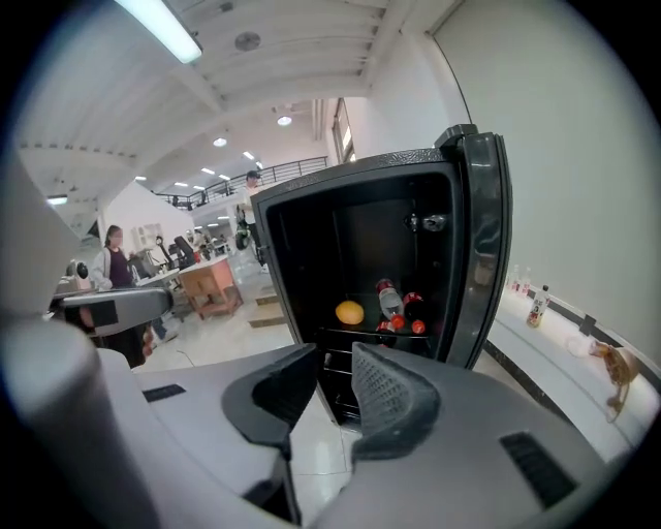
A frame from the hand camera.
Prompt: Depth to the point at 449,292, please. Round it.
Response: 21 centimeters.

Prompt: Where in the image do you see a bottle, and how far from the camera (in cm)? Don't guess: give missing if it isn't shown.
Response: 387,298, 46 centimeters

